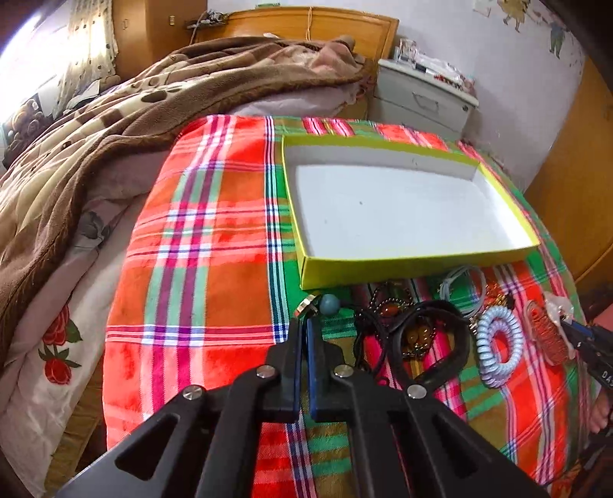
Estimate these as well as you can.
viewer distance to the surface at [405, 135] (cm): 30
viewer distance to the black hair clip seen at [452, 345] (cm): 14
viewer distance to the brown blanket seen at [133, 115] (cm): 34
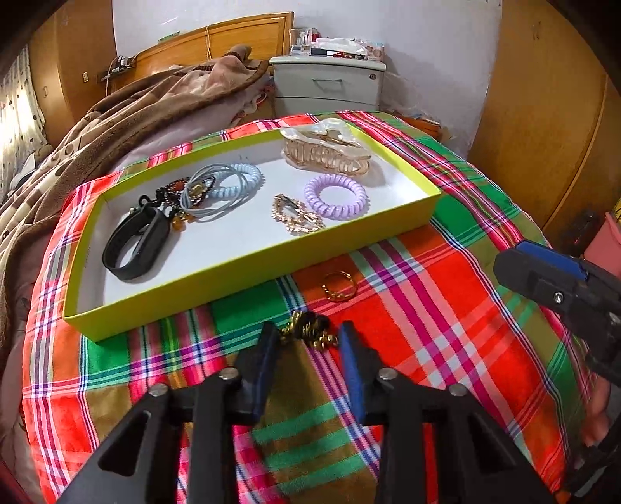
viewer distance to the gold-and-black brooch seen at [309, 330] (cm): 12
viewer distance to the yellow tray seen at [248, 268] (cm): 12
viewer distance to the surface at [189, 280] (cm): 11
